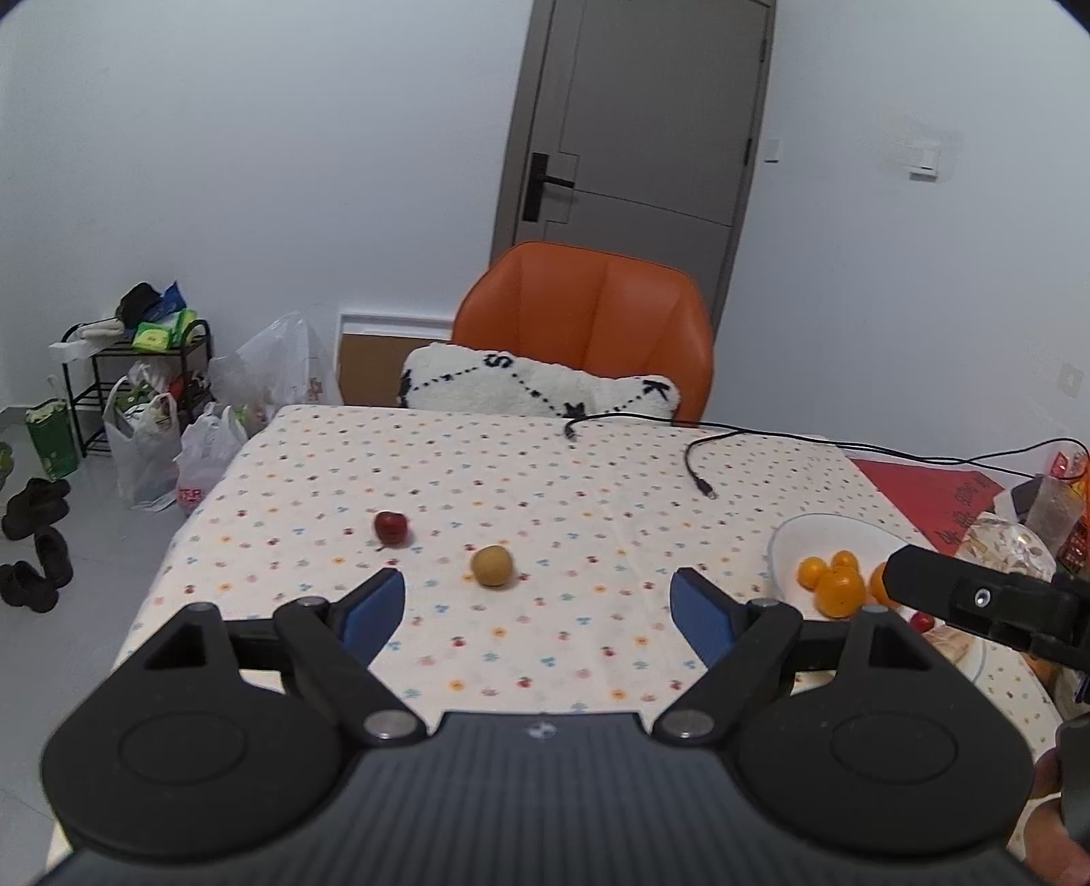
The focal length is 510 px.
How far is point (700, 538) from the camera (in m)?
0.40
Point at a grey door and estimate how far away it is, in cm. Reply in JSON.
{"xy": [634, 137], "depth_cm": 143.2}
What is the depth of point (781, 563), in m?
0.34
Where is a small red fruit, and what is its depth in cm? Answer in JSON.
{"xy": [390, 527], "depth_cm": 32.9}
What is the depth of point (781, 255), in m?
1.41
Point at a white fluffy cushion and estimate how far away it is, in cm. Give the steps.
Location: (539, 386)
Endpoints: (400, 374), (680, 395)
Apparent size = √((680 − 400)² + (395 − 374)²) = 281 px
True size ≈ 47.4 cm
Distance from the camera = focal length × true size ÷ apparent size = 510 × 47.4 ÷ 281 = 86.0 cm
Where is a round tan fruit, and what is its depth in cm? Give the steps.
Location: (492, 564)
Endpoints: (470, 571), (514, 564)
Apparent size = √((514 − 470)² + (571 − 564)²) = 45 px
True size ≈ 2.8 cm
Distance from the camera = focal length × true size ÷ apparent size = 510 × 2.8 ÷ 45 = 31.7 cm
